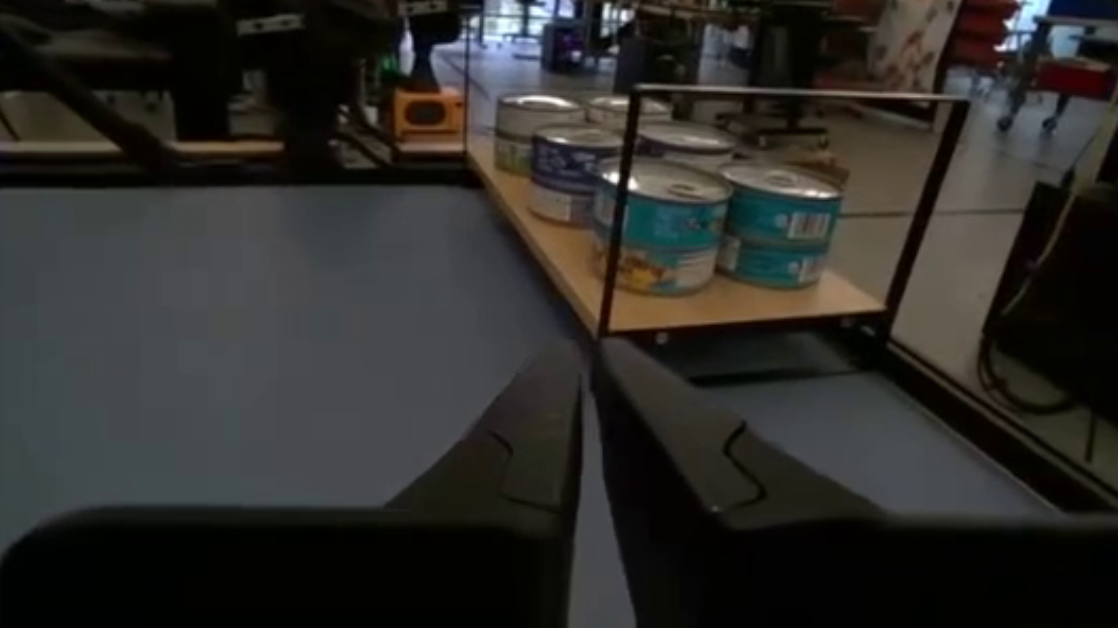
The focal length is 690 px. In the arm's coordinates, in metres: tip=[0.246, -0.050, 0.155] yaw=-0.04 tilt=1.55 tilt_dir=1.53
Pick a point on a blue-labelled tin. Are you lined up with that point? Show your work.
Blue-labelled tin: pixel (783, 200)
Where the gripper would land if it went straight down: below the image
Gap right in the image: about 0.160 m
Gap up in the image: about 0.316 m
Image right, in the arm's axes = (cos(yaw), sin(yaw)) = (cos(-0.04), sin(-0.04)) = (0.999, -0.040)
Image up, in the arm's axes = (-sin(yaw), cos(yaw)) = (0.040, 0.999)
Move = gap right * image right + gap up * image up = 0.160 * (0.999, -0.040) + 0.316 * (0.040, 0.999) = (0.172, 0.309) m
Goal = tip + move = (0.246, -0.050) + (0.172, 0.309) = (0.418, 0.259) m
Length of the move = sqrt(0.172^2 + 0.309^2) = 0.354 m
Lined up (within 0.02 m)? 0.354 >= 0.02, so no
